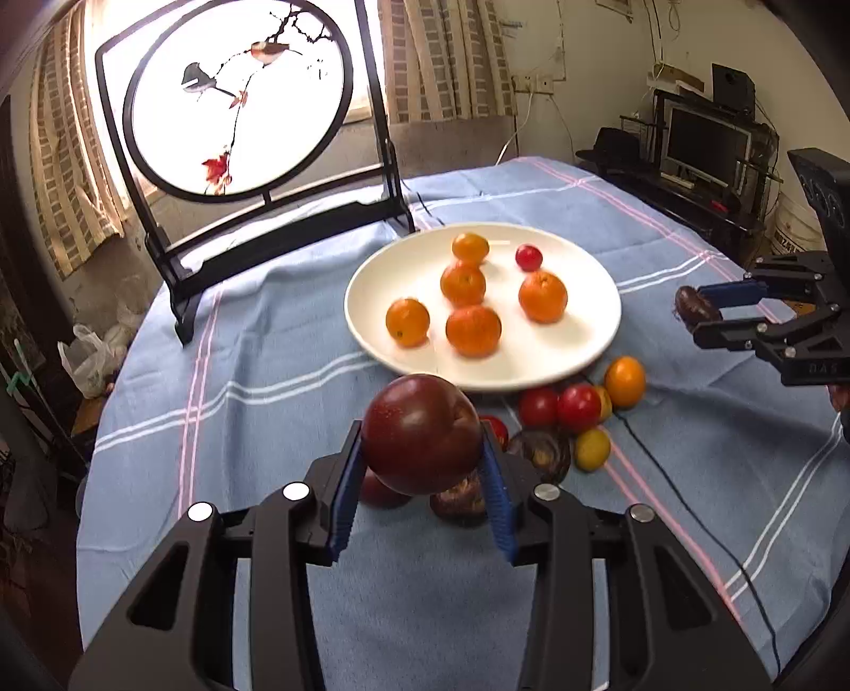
1. Is the orange @ column 473, row 329 small enough across to fit a 8 centimeters opening?
yes
2. Range to the cherry tomato @ column 579, row 404?
18.3 centimeters
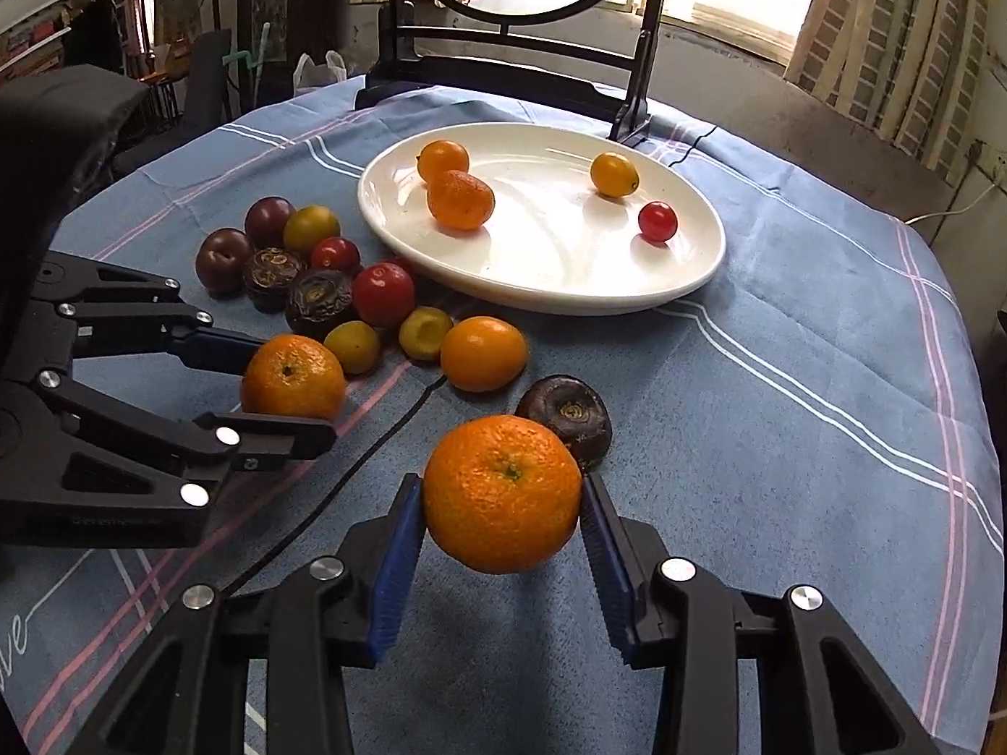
3. Range to the smooth orange fruit @ column 503, row 481?
10.7 centimeters
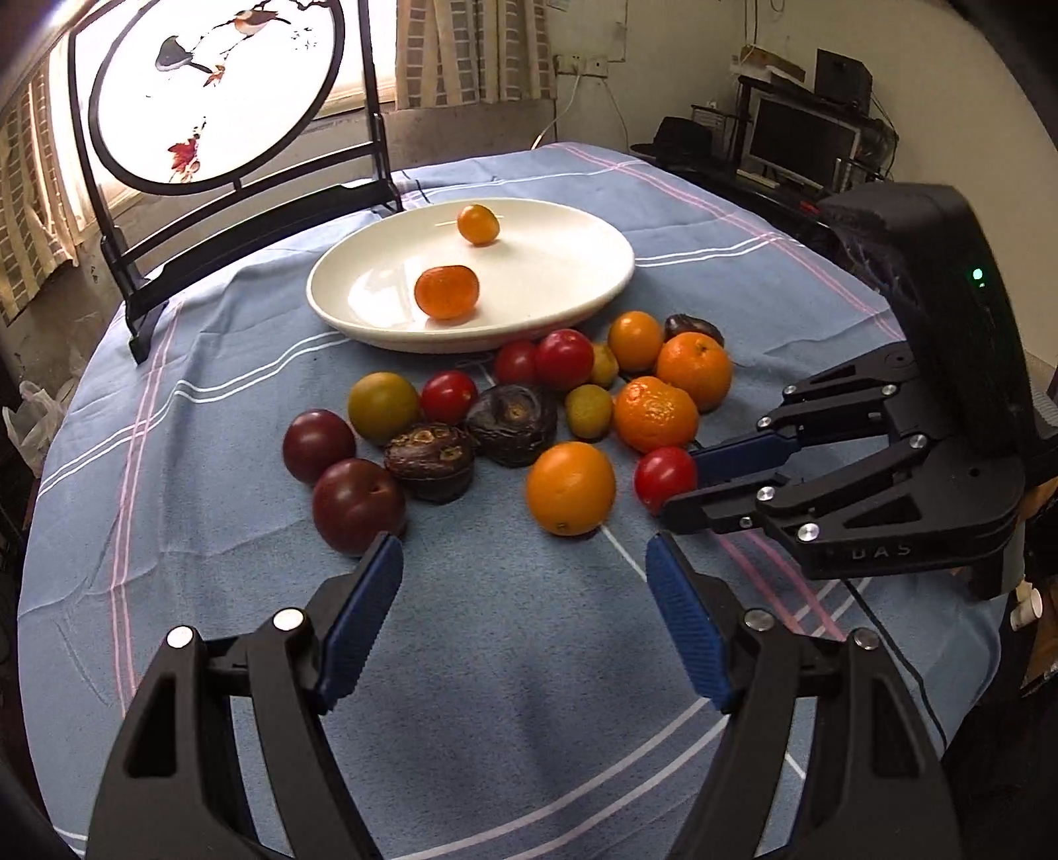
4. Range to the large smooth orange @ column 570, row 488?
15.9 centimeters
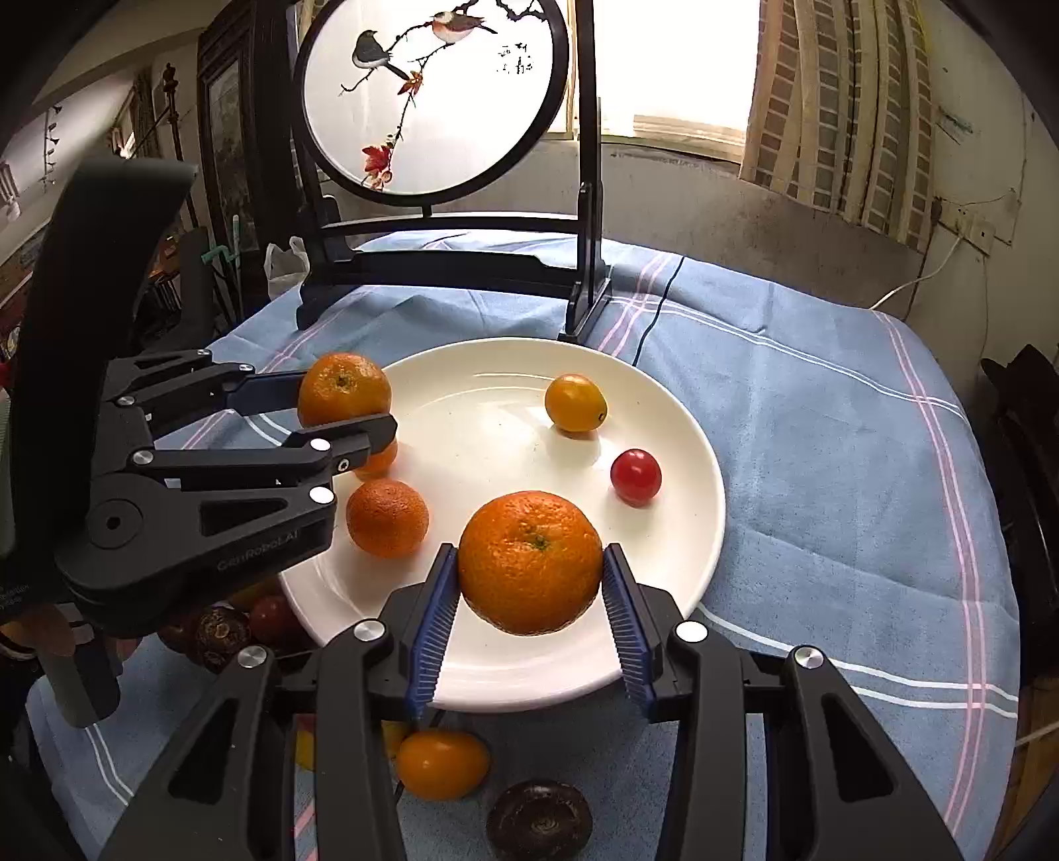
5. Range to the black stand @ column 339, row 270?
44.8 centimeters
